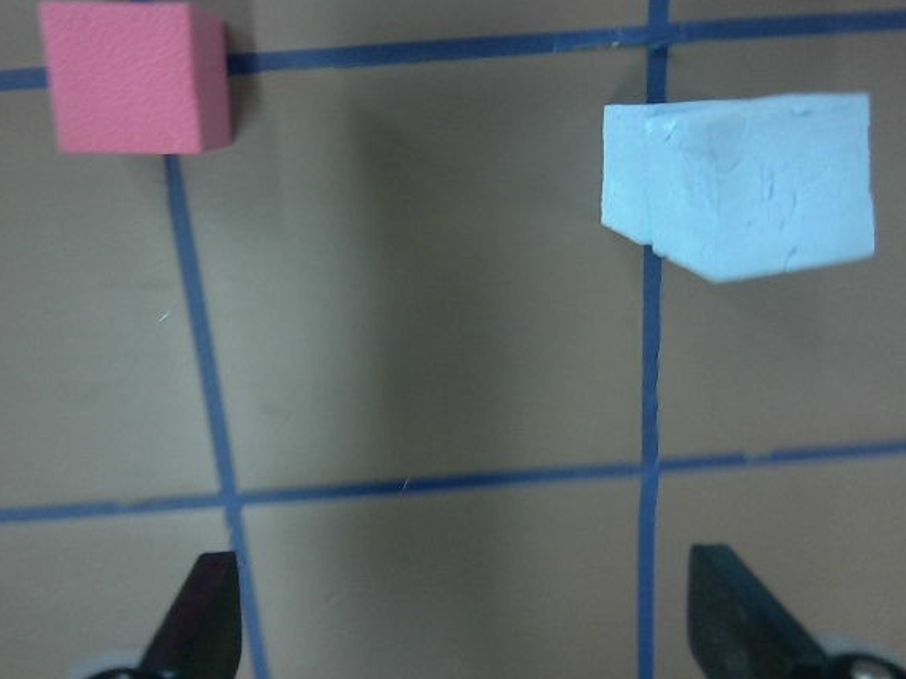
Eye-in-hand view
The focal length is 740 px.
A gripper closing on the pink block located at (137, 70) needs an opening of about 76 millimetres.
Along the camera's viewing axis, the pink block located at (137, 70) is 298 millimetres out.
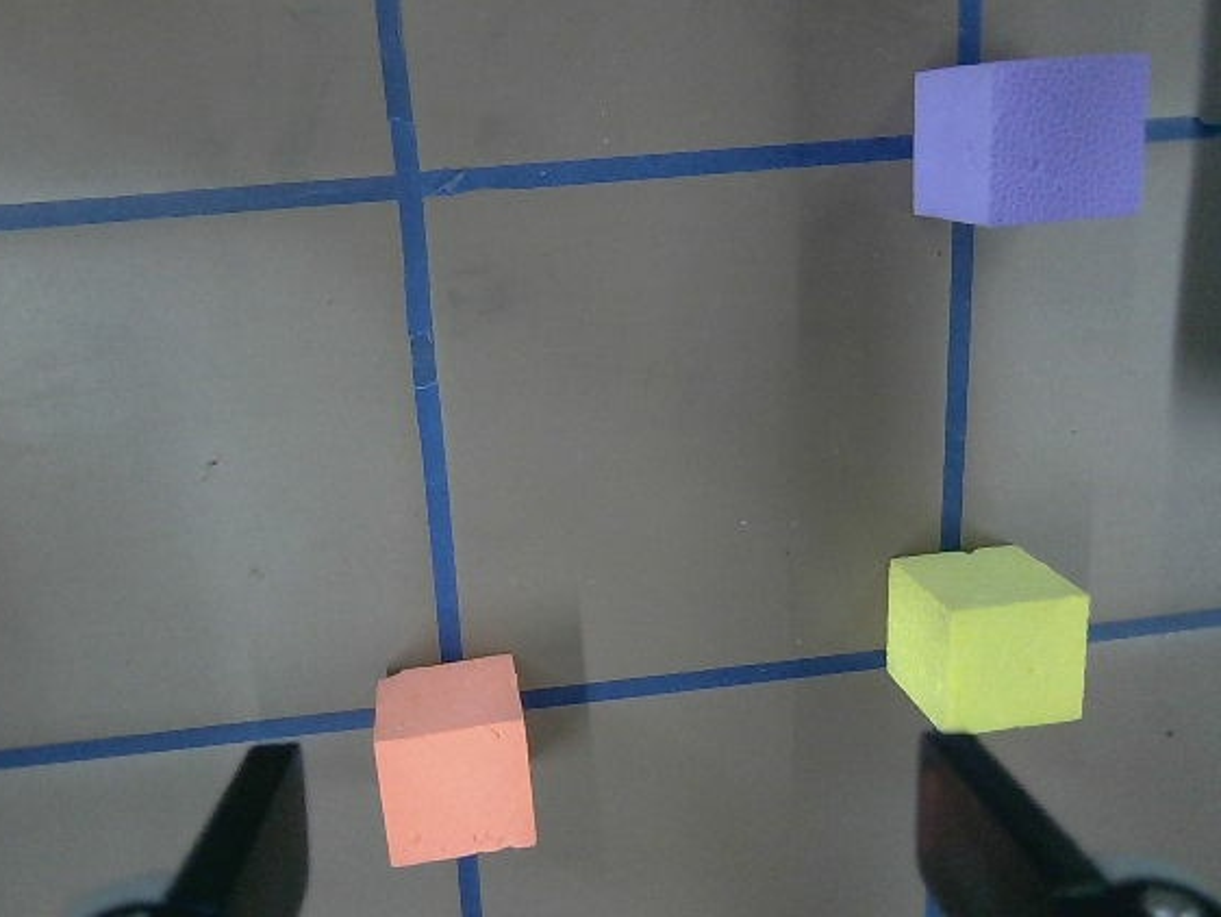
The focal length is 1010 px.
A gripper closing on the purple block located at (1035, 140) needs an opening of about 58 millimetres.
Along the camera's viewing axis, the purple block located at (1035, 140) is 367 millimetres out.
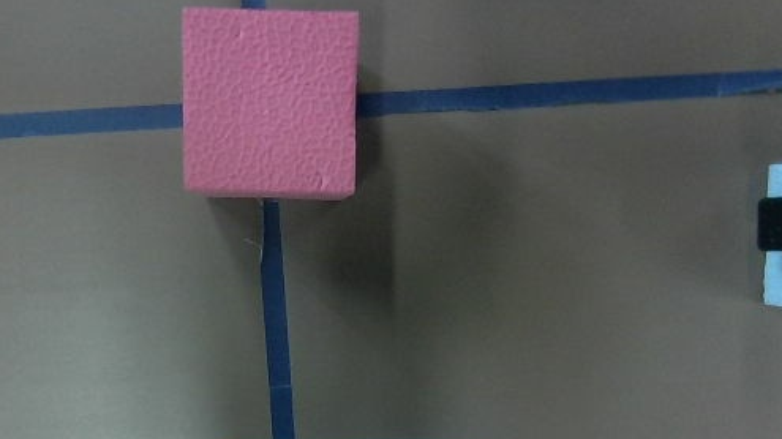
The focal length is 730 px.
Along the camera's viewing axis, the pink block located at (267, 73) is 245 millimetres out.
